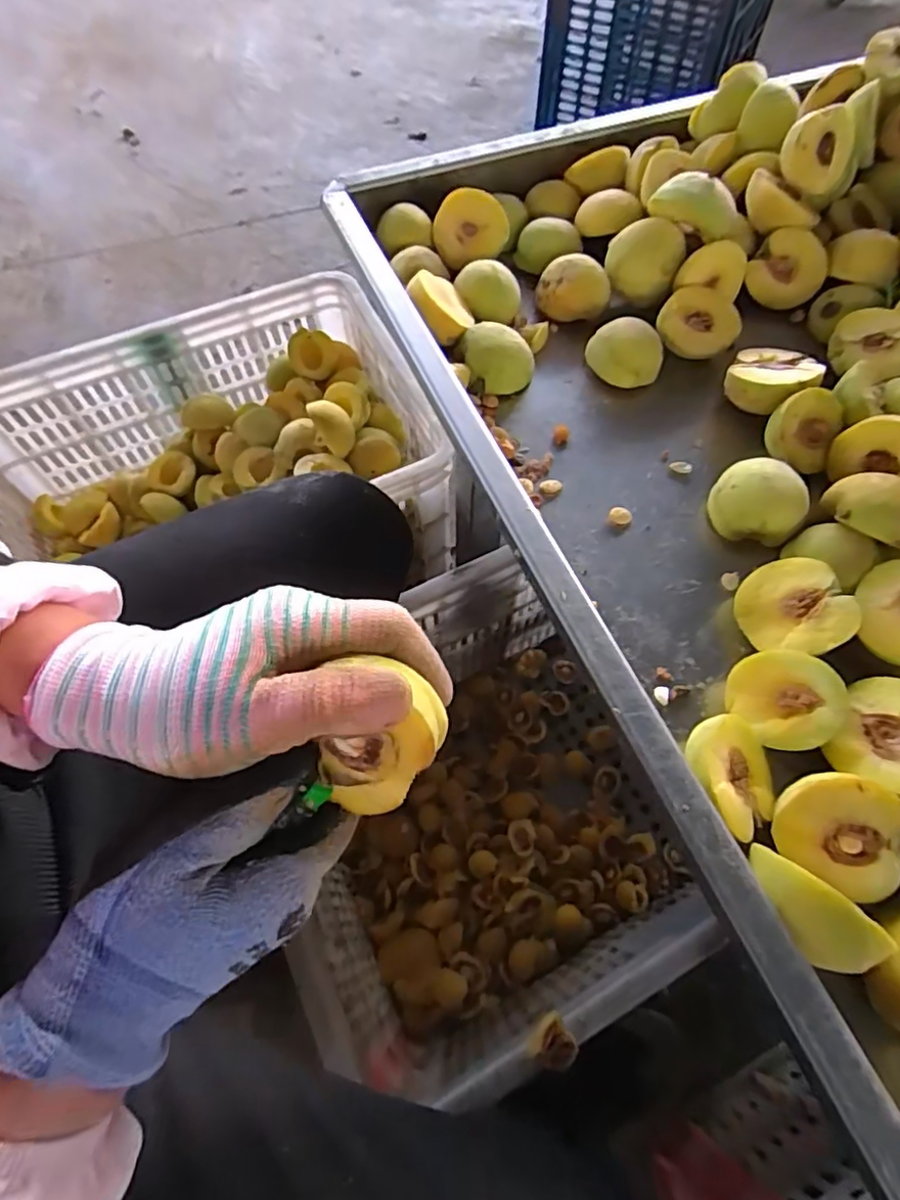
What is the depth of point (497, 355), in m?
0.46
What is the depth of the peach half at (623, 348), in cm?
49.0
